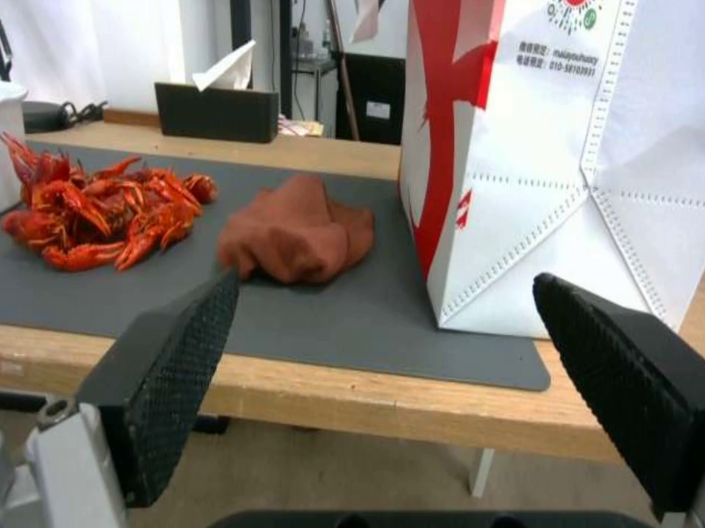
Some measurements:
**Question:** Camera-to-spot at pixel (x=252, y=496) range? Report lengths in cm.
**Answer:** 104.6 cm

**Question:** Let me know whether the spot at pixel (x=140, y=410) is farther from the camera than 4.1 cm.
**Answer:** Yep

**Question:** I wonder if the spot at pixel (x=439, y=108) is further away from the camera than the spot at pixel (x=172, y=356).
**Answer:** Yep

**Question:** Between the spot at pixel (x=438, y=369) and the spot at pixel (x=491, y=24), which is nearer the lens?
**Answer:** The spot at pixel (x=491, y=24)

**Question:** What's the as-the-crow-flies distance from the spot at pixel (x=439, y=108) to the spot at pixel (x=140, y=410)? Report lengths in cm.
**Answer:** 28.4 cm

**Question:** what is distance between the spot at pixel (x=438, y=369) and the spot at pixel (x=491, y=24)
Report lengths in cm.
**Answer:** 17.9 cm

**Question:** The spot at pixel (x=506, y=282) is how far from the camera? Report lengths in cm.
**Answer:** 28.6 cm

